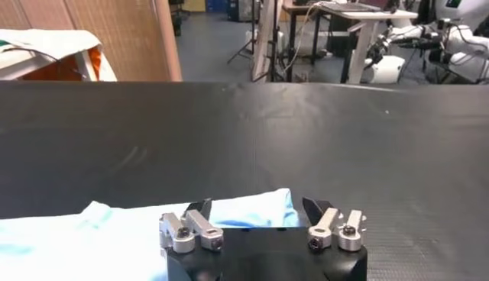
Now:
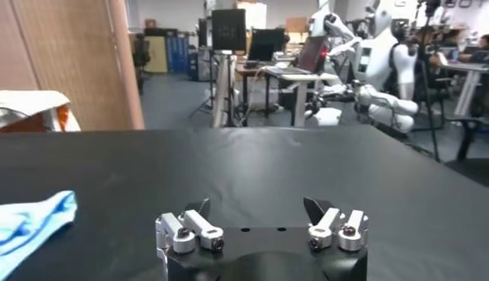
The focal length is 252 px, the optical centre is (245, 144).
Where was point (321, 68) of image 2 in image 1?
[395, 3]
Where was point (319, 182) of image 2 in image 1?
[437, 185]
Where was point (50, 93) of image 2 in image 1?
[81, 33]
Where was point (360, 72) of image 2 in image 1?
[449, 7]
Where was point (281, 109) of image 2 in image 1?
[329, 56]
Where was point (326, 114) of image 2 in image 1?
[387, 63]
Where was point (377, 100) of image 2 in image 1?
[471, 47]
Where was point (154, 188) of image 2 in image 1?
[186, 176]
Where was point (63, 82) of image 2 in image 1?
[96, 20]
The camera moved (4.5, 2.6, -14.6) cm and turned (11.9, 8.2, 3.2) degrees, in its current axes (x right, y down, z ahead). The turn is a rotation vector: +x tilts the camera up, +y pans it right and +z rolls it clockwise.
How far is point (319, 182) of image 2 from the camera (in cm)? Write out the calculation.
Match in image 1: (437, 185)
Lens distortion: small
Corrected for the turn = (437, 185) rotated by (-11.9, -8.2, -3.2) degrees = (396, 225)
Disparity in x = 396 − 319 = 77 px
Pixels from centre = 396 − 245 = 151 px
Depth = (focal length × move right − pixels from centre × move ahead) ÷ disparity = (252 × 4.5 − 151 × (-14.6)) ÷ 77 = (1134 − (-2204.6)) ÷ 77 = 3338.6 ÷ 77 = 43.4 cm
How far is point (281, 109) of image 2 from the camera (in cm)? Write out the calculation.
Match in image 1: (329, 56)
Lens distortion: small
Corrected for the turn = (329, 56) rotated by (-11.9, -8.2, -3.2) degrees = (284, 110)
Disparity in x = 284 − 281 = 3 px, too small to triangulate
Estimated depth ≈ 386.8 cm
